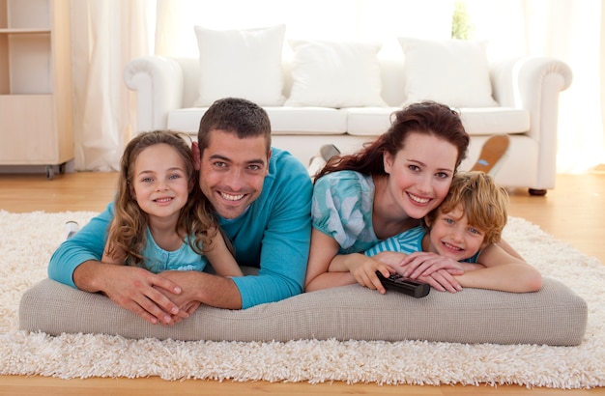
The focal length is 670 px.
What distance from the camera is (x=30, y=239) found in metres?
2.92

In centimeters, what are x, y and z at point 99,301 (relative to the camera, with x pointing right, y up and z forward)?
(-52, -27, 171)

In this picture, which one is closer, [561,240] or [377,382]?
[377,382]

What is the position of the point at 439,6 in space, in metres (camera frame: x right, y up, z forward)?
(1.07, 1.50, 5.22)

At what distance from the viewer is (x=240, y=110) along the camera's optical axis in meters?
1.75

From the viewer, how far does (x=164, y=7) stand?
5.12 metres

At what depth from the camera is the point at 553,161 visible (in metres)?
4.21

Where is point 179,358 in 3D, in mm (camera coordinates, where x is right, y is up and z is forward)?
(-288, -376, 1562)

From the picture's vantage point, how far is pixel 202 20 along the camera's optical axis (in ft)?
17.1

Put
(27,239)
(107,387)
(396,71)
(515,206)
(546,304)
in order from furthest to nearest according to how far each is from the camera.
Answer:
1. (396,71)
2. (515,206)
3. (27,239)
4. (546,304)
5. (107,387)

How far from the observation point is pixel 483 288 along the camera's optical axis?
5.80 feet

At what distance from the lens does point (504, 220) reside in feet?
6.01

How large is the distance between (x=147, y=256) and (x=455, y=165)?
895mm

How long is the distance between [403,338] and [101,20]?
13.9ft

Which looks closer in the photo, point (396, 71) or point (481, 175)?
point (481, 175)

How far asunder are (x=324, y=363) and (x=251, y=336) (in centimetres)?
22

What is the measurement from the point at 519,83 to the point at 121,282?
11.0 ft

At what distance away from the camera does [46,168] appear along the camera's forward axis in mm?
4824

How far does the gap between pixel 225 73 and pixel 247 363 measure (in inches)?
126

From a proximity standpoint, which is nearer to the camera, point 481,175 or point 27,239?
point 481,175

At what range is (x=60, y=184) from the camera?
458 centimetres

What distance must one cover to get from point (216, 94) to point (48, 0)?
5.67ft

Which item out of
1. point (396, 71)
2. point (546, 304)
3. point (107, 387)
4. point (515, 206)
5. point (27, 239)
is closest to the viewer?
point (107, 387)
